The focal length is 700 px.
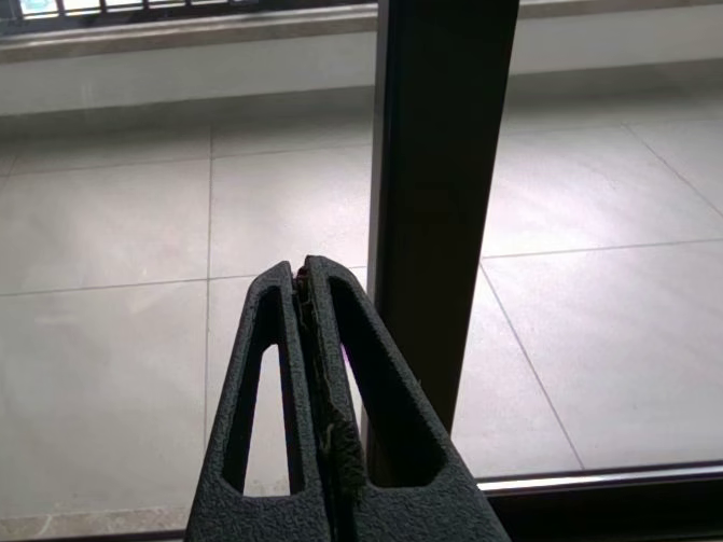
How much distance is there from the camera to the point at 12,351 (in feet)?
4.395

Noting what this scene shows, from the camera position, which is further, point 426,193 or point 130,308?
point 130,308

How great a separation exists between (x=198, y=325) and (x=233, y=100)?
1030 mm

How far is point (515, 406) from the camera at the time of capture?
4.269 feet

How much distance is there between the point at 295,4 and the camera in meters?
2.182

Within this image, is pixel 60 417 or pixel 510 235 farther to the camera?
pixel 510 235

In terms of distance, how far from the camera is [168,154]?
198.8 centimetres

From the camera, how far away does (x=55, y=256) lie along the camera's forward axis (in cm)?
159.7

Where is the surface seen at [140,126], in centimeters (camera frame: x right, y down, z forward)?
(-69.1, -45.0, 210.4)

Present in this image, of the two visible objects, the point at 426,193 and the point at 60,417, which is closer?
the point at 426,193

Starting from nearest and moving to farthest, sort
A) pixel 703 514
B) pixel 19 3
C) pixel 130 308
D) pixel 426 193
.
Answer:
pixel 426 193
pixel 703 514
pixel 130 308
pixel 19 3

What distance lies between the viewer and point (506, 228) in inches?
67.59

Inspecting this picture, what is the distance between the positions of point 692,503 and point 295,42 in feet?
5.260

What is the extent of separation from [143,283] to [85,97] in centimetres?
89.7

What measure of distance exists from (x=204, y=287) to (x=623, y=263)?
3.010ft

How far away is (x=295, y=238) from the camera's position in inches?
66.24

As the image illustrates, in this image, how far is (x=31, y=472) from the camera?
110.7 cm

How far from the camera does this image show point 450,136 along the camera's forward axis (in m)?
0.615

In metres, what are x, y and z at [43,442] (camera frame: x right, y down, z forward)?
(-0.570, 0.309, 1.157)

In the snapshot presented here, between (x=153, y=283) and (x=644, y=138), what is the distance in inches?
54.33

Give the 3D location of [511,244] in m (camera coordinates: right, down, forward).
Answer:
(0.333, -0.058, 1.680)

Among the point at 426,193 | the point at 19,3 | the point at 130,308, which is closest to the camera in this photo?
the point at 426,193

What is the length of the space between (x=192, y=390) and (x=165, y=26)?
1.307 m
